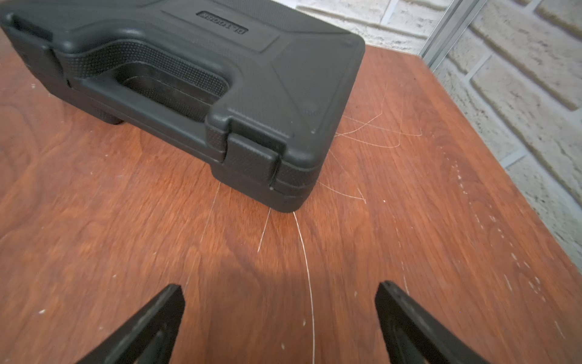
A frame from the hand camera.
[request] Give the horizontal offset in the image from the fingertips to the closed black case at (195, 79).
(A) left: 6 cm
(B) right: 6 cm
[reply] (A) left: 6 cm
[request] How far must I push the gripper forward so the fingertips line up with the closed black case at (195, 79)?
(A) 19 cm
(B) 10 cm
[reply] (B) 10 cm
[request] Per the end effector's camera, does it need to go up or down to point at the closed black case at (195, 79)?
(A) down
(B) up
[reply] (B) up
